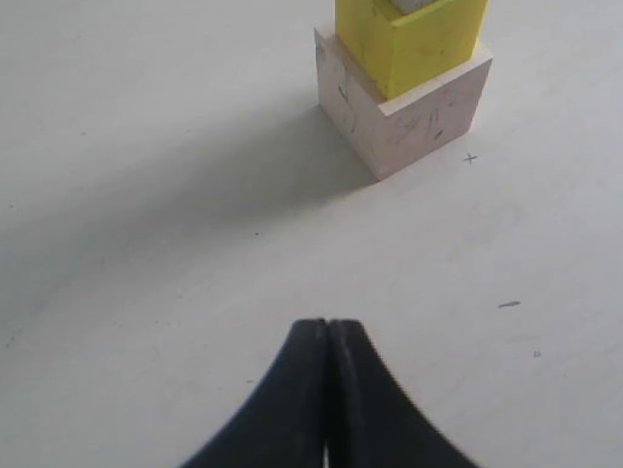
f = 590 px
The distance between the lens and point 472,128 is 42.0 centimeters.
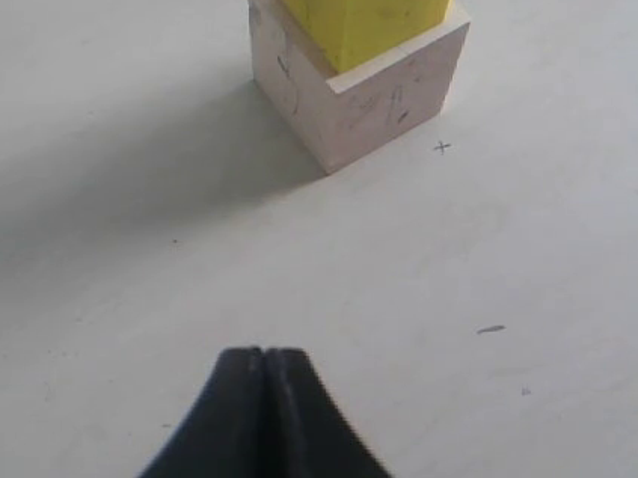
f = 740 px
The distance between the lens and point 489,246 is 39.5 centimeters.
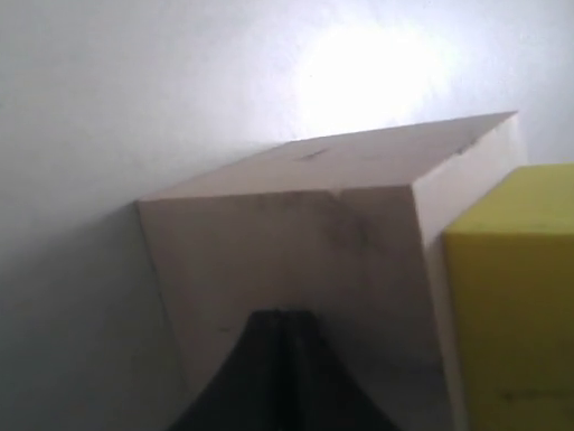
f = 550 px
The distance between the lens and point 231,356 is 9.5 centimeters.
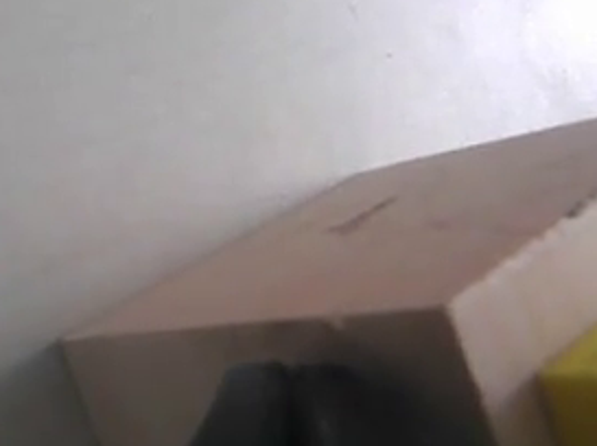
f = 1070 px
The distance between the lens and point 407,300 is 11.3 centimeters.
